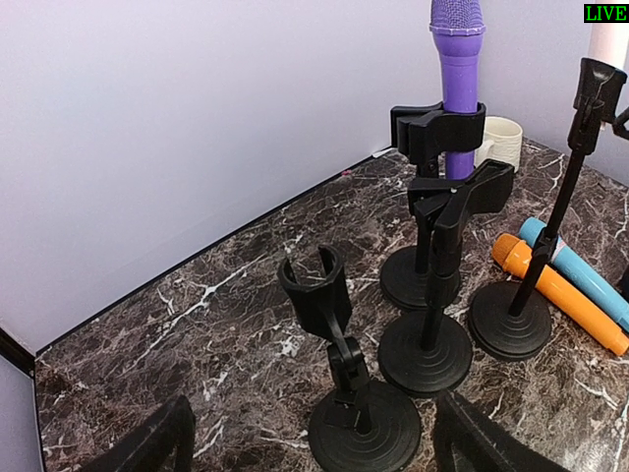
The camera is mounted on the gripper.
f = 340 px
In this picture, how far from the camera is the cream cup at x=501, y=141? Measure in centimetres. 51.7 cm
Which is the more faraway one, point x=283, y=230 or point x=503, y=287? point x=283, y=230
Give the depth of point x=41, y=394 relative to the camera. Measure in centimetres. 37.8 cm
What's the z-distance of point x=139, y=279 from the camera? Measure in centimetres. 54.0 cm
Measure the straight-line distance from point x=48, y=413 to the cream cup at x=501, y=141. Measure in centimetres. 87.0 cm
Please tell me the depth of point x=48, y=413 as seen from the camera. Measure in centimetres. 35.3 cm
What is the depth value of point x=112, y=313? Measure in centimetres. 48.5 cm
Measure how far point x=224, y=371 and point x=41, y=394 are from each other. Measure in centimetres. 33.0 cm
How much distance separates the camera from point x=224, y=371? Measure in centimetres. 38.5 cm
